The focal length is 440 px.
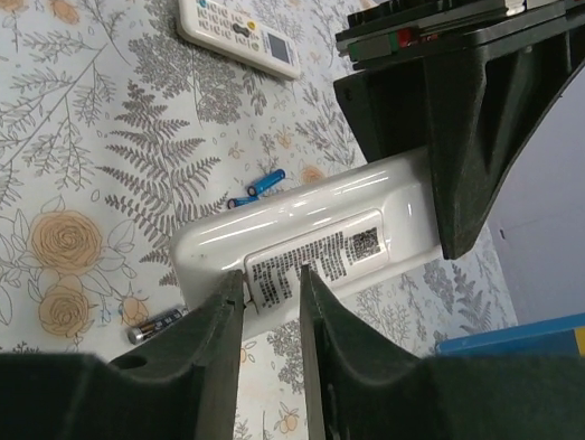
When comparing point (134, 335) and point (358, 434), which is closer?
point (358, 434)

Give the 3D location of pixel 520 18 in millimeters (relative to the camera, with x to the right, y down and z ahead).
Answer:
(72, -64, 141)

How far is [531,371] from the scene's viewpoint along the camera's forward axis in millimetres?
34

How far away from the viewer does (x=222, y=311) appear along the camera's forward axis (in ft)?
0.338

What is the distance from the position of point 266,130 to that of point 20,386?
38.6cm

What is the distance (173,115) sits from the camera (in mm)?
339

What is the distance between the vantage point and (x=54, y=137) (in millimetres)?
267

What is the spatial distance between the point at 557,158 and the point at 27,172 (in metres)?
0.673

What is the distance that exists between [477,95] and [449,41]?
19 mm

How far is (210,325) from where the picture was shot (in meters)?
0.094

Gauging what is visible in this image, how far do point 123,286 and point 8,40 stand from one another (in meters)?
0.172

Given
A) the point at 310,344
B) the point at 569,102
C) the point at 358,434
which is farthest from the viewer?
the point at 569,102

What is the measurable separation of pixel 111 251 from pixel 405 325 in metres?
0.295

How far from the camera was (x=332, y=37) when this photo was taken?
561 mm

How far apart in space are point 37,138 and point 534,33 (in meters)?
0.261

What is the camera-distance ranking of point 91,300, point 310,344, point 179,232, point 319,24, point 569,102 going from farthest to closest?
point 569,102 → point 319,24 → point 91,300 → point 179,232 → point 310,344

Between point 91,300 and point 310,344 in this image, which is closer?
point 310,344

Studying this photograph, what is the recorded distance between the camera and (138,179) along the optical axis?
29.7 cm

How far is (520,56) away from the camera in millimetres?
158

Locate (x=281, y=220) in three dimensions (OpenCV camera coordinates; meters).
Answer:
(-0.004, 0.000, 0.151)

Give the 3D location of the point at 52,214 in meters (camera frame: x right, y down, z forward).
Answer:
(-0.140, -0.003, 0.250)

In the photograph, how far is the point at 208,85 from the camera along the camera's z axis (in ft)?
1.238

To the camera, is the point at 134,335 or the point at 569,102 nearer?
the point at 134,335
